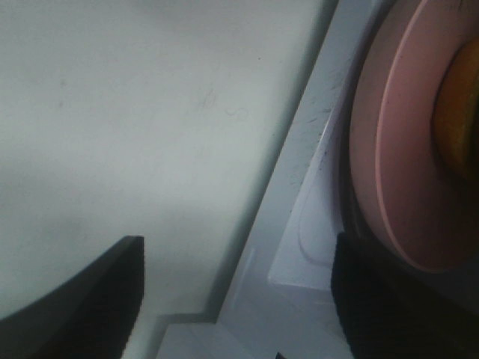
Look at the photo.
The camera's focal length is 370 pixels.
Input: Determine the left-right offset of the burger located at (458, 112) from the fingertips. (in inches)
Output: 6.1 in right.
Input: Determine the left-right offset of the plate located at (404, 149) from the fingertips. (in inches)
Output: 4.7 in right.
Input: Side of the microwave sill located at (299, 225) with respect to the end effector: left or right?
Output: Right.
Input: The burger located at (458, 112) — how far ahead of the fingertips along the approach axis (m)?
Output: 0.153 m.
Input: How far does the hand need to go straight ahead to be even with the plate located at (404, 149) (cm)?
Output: 14.9 cm.
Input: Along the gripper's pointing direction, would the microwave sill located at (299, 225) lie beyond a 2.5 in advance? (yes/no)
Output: Yes.
